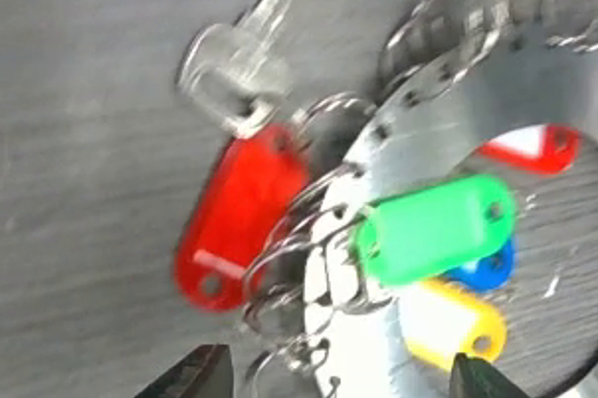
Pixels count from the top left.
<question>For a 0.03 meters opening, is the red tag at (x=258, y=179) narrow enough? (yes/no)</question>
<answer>Yes.</answer>
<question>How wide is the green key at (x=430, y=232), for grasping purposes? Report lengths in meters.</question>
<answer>Approx. 0.022 meters.</answer>
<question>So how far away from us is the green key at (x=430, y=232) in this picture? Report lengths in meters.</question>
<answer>Approx. 0.201 meters.</answer>
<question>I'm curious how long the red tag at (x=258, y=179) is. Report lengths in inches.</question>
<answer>Approx. 1.9 inches.</answer>
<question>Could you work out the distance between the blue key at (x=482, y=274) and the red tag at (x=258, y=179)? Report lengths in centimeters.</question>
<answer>Approx. 7.0 centimeters.</answer>
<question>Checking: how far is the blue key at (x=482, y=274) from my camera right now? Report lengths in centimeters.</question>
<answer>Approx. 21.9 centimeters.</answer>
